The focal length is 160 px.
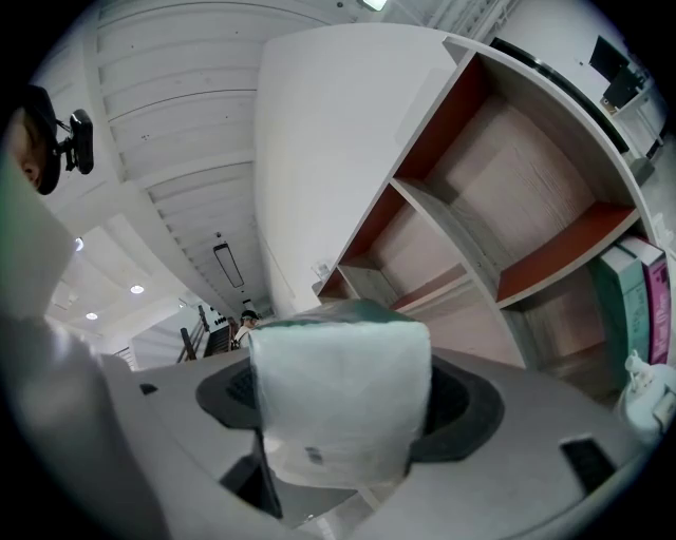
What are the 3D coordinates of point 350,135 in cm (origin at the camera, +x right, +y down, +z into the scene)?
(2.6, -42.3, 41.7)

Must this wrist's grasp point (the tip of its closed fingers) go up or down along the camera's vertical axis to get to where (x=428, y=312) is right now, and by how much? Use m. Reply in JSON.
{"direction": "down", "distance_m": 0.079}

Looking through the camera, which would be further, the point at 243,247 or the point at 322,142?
the point at 243,247

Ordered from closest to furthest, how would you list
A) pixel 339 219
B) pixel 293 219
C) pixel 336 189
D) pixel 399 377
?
pixel 399 377 → pixel 336 189 → pixel 339 219 → pixel 293 219

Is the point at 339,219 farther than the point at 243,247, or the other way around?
the point at 243,247

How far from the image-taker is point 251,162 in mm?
1411

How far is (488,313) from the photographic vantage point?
0.965 feet

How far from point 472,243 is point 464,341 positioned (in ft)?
0.984

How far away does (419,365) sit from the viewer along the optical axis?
0.202 feet

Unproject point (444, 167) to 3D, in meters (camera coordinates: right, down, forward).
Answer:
(0.213, -0.213, 0.266)

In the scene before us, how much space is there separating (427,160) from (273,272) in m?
2.404

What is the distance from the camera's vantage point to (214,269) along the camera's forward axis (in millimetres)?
2361

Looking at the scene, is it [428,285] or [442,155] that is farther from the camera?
[428,285]

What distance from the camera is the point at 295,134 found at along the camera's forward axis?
637 millimetres

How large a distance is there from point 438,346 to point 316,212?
29.33 inches

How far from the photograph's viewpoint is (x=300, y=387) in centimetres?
5.8

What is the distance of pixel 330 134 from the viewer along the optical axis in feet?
1.560

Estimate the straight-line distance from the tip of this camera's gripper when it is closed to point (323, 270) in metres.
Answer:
0.641

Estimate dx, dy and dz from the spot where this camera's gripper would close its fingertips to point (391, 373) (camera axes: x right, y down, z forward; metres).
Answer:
(0.028, -0.007, -0.046)

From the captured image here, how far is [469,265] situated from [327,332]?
0.788 feet

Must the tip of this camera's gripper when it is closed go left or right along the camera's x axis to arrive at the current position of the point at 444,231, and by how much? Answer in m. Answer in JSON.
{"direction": "right", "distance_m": 0.162}

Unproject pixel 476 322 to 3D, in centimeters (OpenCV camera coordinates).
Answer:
(34.3, 13.5, 32.3)

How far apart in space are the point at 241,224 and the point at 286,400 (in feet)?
8.256

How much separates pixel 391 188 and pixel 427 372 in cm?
30.6

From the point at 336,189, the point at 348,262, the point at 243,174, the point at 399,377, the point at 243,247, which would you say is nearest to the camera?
the point at 399,377

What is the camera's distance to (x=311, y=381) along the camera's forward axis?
0.059 meters

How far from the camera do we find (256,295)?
4122mm
